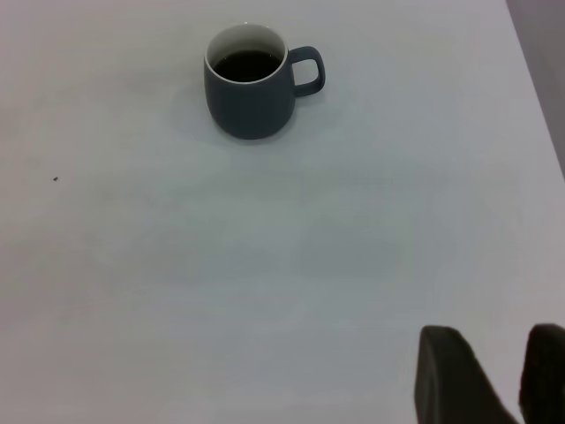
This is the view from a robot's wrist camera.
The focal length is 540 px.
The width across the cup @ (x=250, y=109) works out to 10.9cm.
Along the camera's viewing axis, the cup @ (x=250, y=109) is 53.5cm out.
